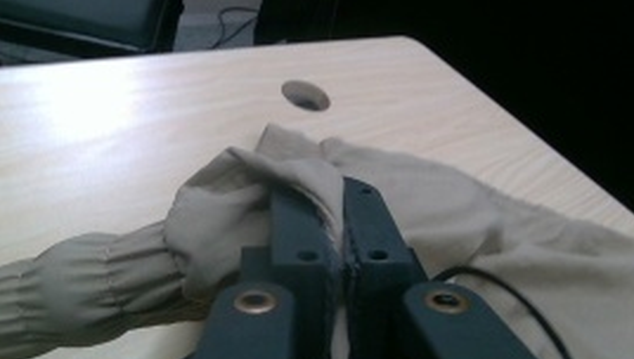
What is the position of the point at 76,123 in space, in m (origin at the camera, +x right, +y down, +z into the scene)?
(-0.177, -0.041, 0.365)

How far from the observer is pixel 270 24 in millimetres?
1642

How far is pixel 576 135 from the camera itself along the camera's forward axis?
1.17 meters

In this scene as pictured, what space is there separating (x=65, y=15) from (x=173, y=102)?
0.60 metres

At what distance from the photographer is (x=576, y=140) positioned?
1171mm

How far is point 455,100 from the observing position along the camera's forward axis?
1.970 ft

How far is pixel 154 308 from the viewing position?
0.11 m

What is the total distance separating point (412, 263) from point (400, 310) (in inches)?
0.40

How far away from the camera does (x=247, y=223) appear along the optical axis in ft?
0.34

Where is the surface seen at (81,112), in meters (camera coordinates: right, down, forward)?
(-0.178, -0.051, 0.374)

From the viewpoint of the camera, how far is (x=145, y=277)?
4.09 inches

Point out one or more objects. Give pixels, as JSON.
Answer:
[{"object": "gathered cuff", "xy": [55, 289]}]

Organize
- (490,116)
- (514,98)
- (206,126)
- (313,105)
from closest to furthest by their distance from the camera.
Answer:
(206,126), (313,105), (490,116), (514,98)

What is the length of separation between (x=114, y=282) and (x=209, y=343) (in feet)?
0.17

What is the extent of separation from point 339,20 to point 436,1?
14.55 inches

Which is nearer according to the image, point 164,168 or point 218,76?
point 164,168

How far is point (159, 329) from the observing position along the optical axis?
0.27 metres

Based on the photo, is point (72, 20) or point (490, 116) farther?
point (72, 20)
